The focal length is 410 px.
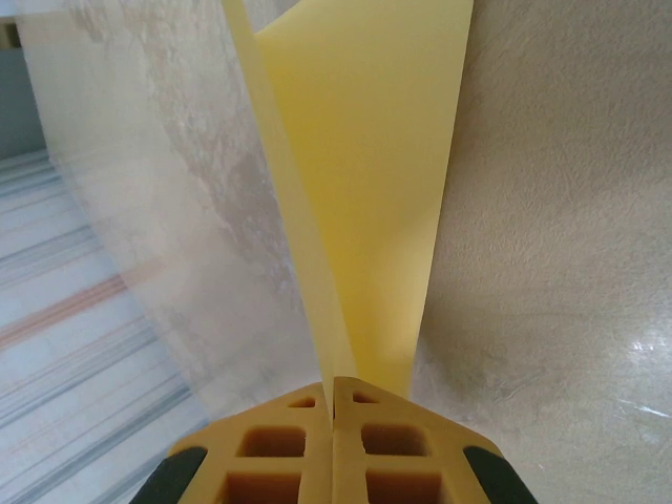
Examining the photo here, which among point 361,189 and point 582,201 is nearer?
point 582,201

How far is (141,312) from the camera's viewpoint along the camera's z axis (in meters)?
0.718

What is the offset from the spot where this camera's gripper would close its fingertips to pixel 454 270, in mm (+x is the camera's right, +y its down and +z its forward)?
(41, -27, 49)

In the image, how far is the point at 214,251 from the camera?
1.003 ft

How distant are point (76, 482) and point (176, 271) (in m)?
0.456

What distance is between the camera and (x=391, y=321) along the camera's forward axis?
160mm

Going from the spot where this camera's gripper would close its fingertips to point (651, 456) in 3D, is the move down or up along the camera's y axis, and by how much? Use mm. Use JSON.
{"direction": "down", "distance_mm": 26}

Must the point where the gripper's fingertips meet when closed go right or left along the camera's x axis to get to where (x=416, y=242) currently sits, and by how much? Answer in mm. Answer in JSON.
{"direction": "right", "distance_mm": 28}

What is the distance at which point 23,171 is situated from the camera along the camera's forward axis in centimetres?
69.7

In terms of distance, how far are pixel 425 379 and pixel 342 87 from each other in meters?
0.127

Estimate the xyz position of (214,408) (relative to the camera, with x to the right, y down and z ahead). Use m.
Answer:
(-0.171, 0.229, 0.591)

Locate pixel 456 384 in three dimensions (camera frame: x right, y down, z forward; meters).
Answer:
(0.050, 0.056, 0.169)

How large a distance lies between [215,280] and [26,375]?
50.7 cm

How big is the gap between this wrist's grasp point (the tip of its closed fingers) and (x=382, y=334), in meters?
0.071

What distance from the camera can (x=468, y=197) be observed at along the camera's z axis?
12.5cm

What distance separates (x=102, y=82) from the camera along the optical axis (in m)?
0.326

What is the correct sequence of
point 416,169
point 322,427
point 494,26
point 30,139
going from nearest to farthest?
1. point 322,427
2. point 494,26
3. point 416,169
4. point 30,139

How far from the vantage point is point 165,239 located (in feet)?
1.283

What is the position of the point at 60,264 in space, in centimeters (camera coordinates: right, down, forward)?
(-45.8, 2.5, 68.8)

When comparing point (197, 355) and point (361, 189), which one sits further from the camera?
point (197, 355)

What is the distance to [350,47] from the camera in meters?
0.129

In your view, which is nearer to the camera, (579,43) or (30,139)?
(579,43)

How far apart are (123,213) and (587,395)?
479mm

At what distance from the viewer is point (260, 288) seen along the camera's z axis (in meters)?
0.273

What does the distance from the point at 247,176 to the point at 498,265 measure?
14.1 centimetres

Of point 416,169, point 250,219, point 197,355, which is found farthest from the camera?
point 197,355

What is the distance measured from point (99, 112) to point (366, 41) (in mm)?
332
